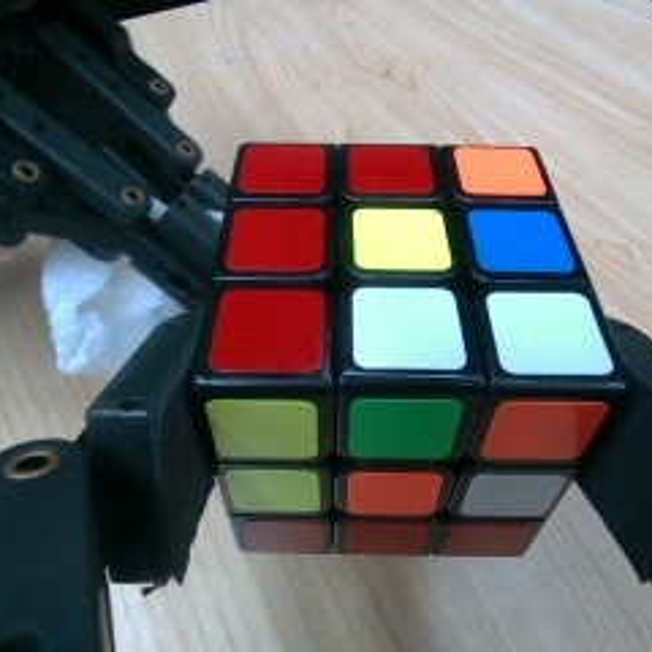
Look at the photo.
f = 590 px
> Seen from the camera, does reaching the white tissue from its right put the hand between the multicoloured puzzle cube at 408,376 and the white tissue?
yes
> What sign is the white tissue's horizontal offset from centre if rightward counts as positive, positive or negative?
negative
